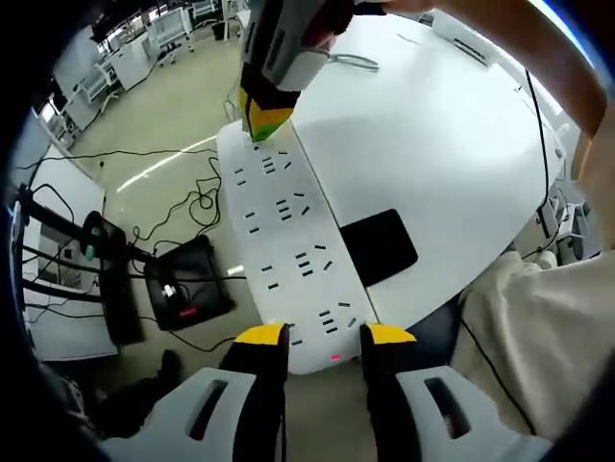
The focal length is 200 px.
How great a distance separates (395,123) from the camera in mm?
204

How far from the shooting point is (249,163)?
15.5 cm

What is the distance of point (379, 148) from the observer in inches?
7.39

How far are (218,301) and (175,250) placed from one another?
0.325 meters

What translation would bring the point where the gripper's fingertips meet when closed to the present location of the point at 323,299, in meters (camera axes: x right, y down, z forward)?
(0.003, -0.005, 0.003)

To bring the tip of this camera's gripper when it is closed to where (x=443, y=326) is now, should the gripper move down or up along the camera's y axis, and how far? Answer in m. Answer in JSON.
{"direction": "down", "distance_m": 0.111}

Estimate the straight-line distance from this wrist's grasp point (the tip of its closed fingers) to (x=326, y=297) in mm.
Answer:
9

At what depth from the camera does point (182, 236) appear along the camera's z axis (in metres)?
0.856

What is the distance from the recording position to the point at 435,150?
19.9cm

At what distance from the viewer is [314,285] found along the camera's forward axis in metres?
0.130

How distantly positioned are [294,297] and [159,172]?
138.7 cm

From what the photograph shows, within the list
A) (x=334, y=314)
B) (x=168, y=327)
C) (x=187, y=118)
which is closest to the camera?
(x=334, y=314)

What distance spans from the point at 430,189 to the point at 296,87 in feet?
0.516

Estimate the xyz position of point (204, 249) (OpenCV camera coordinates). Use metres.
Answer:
(-0.534, 0.087, 0.796)

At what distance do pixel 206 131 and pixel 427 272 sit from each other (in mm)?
1429

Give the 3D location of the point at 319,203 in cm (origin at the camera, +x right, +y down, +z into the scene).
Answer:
(-0.2, -1.9, 14.6)

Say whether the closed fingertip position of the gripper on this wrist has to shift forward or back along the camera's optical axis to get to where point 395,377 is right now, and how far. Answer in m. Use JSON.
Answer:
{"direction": "back", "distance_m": 0.068}

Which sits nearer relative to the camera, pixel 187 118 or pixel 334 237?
pixel 334 237

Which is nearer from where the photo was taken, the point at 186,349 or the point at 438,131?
the point at 438,131

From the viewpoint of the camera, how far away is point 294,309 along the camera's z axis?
125mm

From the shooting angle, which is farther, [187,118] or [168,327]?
[187,118]

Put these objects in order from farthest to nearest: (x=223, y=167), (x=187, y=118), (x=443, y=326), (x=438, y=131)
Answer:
(x=187, y=118)
(x=443, y=326)
(x=438, y=131)
(x=223, y=167)

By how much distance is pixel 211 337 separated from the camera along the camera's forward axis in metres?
0.737

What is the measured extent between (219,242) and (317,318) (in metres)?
0.892

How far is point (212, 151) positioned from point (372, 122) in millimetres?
1134

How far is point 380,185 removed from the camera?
174mm

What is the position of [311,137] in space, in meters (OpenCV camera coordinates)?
(-0.010, -0.092, 0.183)
